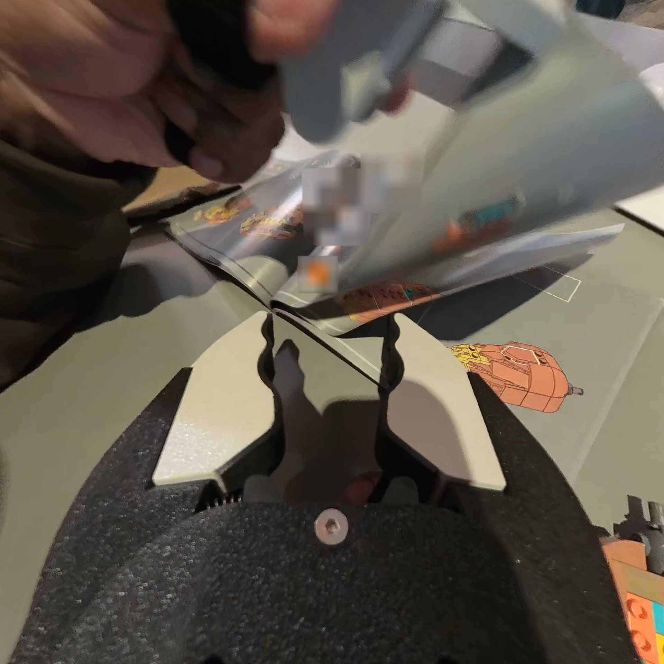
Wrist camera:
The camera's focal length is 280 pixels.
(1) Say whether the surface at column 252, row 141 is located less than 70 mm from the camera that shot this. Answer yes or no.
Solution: No.
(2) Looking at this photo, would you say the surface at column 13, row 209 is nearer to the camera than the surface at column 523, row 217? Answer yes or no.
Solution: No.
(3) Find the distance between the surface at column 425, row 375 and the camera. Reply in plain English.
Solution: The scene depth at the surface at column 425, row 375 is 90 mm.
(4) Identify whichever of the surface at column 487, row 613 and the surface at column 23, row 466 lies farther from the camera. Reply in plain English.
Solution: Out of the surface at column 487, row 613 and the surface at column 23, row 466, the one further from the camera is the surface at column 23, row 466.
